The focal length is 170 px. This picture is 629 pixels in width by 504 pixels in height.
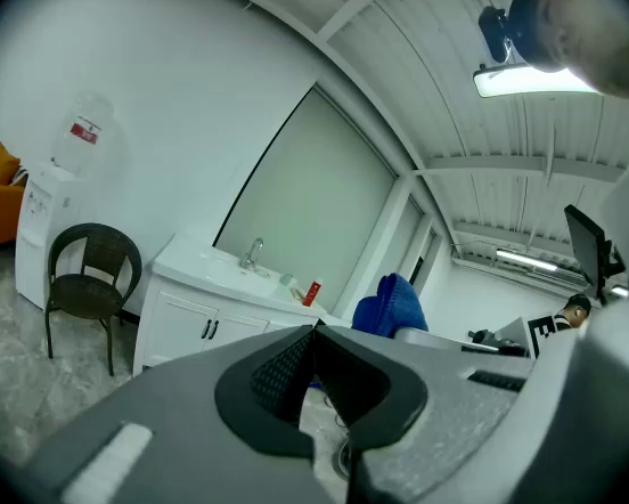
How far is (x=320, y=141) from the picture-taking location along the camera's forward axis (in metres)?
1.50

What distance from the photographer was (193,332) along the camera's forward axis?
0.72m

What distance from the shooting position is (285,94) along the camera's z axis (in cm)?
108.4

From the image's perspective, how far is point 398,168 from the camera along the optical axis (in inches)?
80.70

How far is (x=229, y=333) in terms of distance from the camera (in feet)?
2.71

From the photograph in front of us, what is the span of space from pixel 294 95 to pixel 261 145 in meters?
0.57

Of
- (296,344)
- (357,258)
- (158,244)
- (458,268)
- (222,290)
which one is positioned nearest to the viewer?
(296,344)

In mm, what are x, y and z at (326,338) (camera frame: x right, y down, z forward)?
(7, 50, 94)

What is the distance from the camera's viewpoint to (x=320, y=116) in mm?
1436

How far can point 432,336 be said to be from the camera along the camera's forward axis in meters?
0.14

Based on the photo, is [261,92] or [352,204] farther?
[352,204]

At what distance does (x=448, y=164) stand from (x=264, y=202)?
2223 mm

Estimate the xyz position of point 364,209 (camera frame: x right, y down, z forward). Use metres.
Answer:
(0.601, -0.517, 1.998)

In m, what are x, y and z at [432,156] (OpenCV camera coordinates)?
(1.601, -1.274, 1.858)

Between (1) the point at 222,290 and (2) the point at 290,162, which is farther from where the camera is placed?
(2) the point at 290,162

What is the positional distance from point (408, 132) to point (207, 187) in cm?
217.5

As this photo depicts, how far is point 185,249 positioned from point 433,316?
15.640 feet

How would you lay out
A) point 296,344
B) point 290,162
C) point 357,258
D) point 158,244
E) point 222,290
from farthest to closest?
point 357,258 → point 290,162 → point 158,244 → point 222,290 → point 296,344

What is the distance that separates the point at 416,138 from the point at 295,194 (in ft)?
5.63

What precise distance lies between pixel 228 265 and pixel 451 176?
2.92 metres

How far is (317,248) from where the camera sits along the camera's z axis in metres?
1.75

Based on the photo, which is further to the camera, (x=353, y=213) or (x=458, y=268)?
(x=458, y=268)

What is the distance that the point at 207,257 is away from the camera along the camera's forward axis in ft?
3.28
